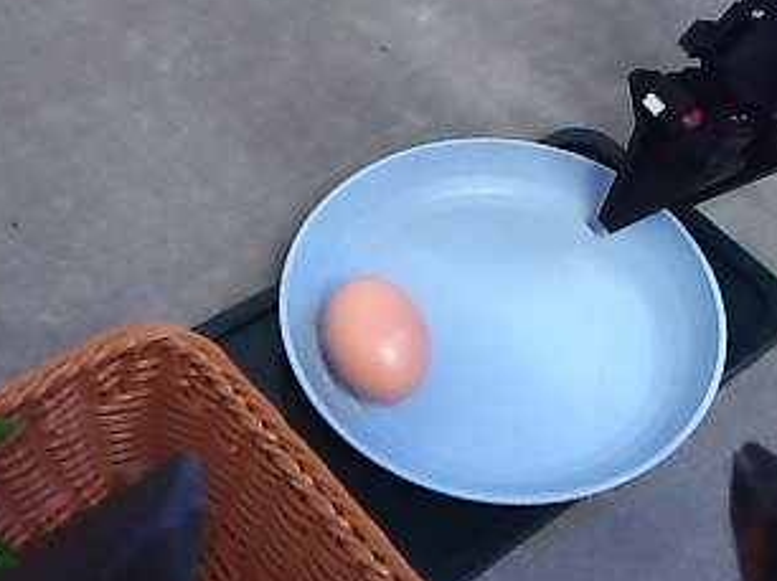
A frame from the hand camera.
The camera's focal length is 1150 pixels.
**Estimate the camera's range to the brown wicker basket. (Unit: inches)**
16.9

**narrower than 3 inches, the light blue plate?**
no

**Which object has the greater depth, the black tray or the pinkish-brown egg?**
black tray

